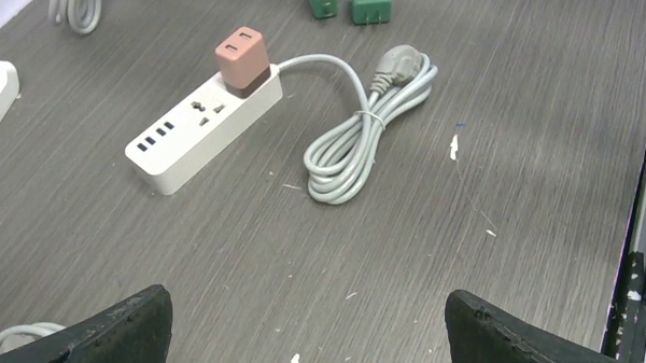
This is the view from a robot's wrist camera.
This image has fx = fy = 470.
Give the straight-line distance between the socket at (180, 142) and the tool tip.
Options: 29.7 centimetres | 18.7 centimetres
-> 29.7 centimetres
